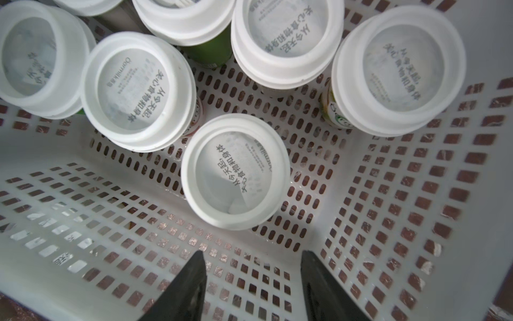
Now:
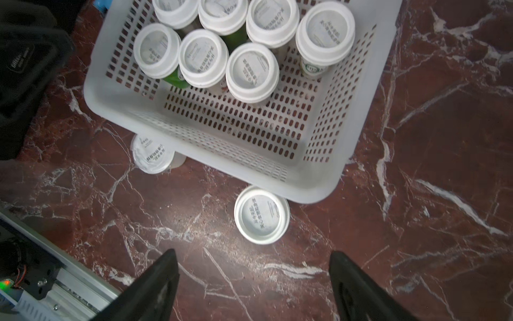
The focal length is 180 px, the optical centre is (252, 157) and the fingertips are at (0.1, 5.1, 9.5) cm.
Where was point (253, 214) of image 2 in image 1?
out of view
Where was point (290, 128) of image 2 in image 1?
[297, 204]
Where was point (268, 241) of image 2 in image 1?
out of view
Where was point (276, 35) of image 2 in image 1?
[292, 69]
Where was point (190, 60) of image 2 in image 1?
[114, 92]
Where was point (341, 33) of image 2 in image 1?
[425, 78]
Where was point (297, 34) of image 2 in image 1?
[338, 64]
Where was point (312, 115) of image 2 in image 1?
[335, 187]
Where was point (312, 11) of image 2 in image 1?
[378, 22]
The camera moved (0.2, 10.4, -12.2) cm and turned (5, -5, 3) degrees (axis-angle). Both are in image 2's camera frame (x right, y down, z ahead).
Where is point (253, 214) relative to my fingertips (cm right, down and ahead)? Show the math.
Same point in image 1: out of view, so can't triangulate
Depth by eye ~ 24.0 cm
Right of the camera ~ 0.2 cm
Down from the camera ~ 7.0 cm
Offset = (right, down, depth) - fingertips = (0.2, 7.0, 24.0) - (0.1, 5.1, 9.5) = (0.1, 1.9, 14.5) cm
If I closed now, would that point be between the fingertips? no
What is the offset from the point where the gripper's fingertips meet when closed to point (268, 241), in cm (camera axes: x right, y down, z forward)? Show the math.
Same point in image 1: out of view, so can't triangulate
Depth by eye ~ 22.2 cm
Right of the camera ~ 2.0 cm
Down from the camera ~ 9.6 cm
Offset = (right, down, depth) - fingertips = (2.0, 9.6, 22.2) - (0.1, 5.1, 9.5) = (1.9, 4.5, 12.7) cm
If I closed now, would that point be between the fingertips? no
